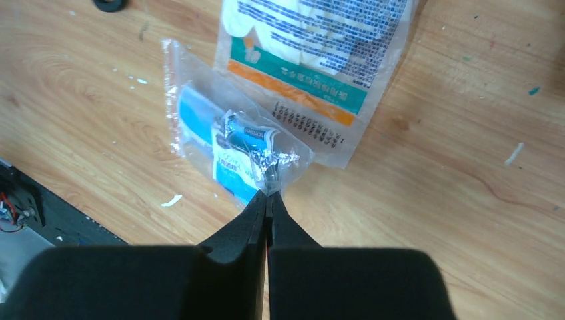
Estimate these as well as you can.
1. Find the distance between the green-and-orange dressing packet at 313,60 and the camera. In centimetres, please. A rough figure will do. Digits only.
14
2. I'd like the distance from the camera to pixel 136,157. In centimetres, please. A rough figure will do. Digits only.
25
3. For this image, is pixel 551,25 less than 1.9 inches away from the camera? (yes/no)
no
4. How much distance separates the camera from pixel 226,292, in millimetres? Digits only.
50
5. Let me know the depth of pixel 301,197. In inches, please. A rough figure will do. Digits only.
8
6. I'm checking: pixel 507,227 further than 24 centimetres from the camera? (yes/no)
no
